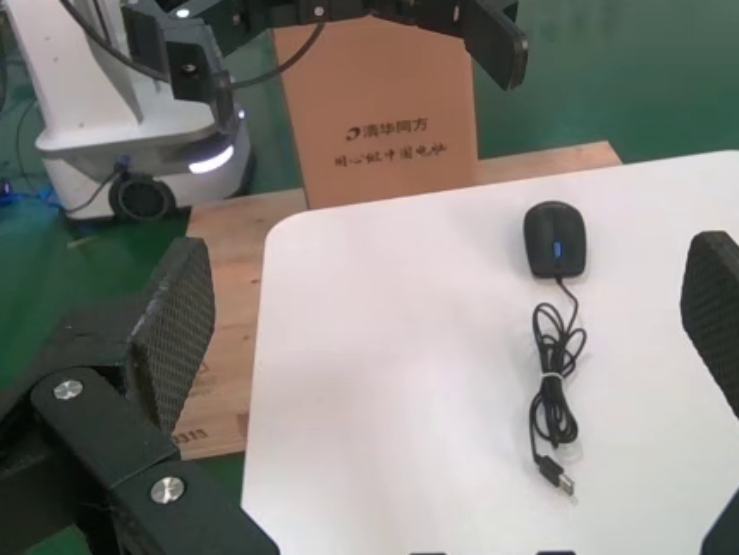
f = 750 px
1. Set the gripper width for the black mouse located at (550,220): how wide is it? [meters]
approx. 0.058 meters
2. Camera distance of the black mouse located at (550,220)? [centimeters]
approx. 73.8 centimeters
